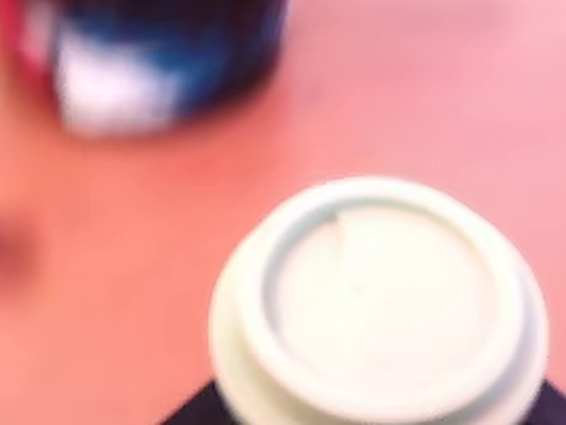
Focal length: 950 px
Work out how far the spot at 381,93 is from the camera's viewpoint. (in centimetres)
It's roughly 22.8cm from the lens.
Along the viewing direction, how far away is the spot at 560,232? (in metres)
It's about 0.197m away.
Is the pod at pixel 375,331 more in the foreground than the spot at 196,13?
yep
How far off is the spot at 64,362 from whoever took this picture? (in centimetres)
17.4cm or so.
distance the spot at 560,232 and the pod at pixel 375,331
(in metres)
I get 0.111m.
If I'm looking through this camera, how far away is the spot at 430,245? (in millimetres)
105mm.
